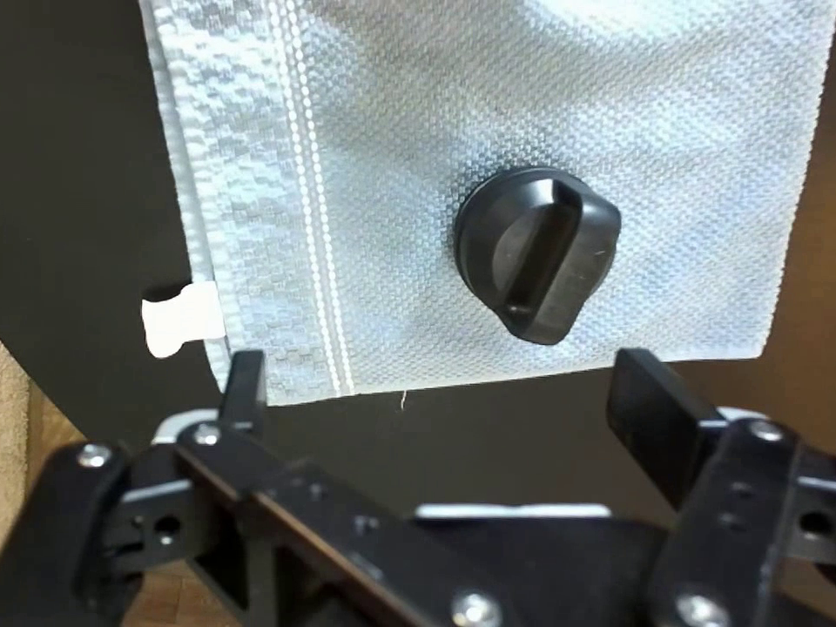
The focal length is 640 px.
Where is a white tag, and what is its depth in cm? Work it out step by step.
Location: (180, 322)
Edges: (145, 332), (221, 306)
Size in pixels = √((221 - 145)² + (332 - 306)²) = 80 px
True size ≈ 4.6 cm
Depth = focal length × true size / size in pixels = 640 × 4.6 / 80 = 36.8 cm
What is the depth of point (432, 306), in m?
0.38
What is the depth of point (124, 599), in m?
0.11
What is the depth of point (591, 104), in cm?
33.3
